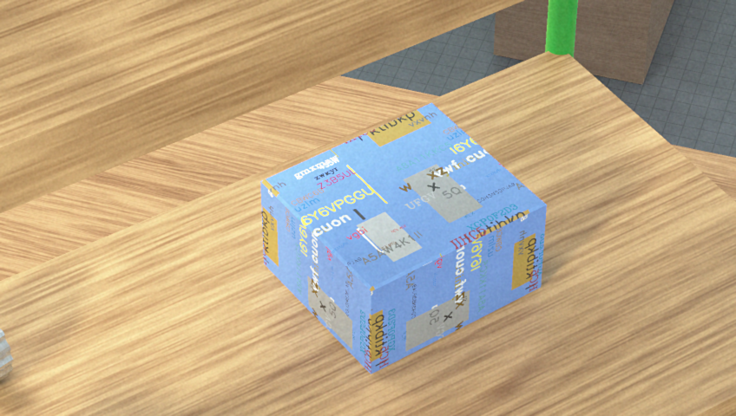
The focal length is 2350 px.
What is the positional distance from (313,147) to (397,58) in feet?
5.055

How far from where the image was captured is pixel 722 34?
2.677 m

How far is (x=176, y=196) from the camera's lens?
1.085m

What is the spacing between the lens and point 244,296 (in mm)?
727

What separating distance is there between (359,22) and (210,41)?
34 mm

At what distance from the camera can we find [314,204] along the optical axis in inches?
27.72

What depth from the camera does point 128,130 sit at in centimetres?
49.0

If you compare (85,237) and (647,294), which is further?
(85,237)

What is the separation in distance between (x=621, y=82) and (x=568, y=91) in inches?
71.95

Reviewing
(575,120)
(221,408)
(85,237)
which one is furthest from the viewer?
(85,237)

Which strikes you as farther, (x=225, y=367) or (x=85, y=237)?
(x=85, y=237)

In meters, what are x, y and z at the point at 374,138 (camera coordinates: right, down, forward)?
(0.002, -0.022, 0.727)

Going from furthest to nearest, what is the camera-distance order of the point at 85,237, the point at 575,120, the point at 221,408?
1. the point at 85,237
2. the point at 575,120
3. the point at 221,408

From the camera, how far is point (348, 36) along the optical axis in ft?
1.677

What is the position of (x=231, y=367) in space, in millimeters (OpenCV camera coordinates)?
(-41, 48, 705)

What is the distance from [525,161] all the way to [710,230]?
0.218ft

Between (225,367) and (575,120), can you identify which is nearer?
(225,367)

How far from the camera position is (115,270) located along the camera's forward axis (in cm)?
73.5

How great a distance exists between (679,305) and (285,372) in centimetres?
12.4

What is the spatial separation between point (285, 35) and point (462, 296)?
0.221 meters

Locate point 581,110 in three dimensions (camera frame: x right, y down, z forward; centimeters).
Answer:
(7.2, -3.3, 79.3)

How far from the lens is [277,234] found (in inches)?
28.29

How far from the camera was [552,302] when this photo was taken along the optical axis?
72.5 centimetres
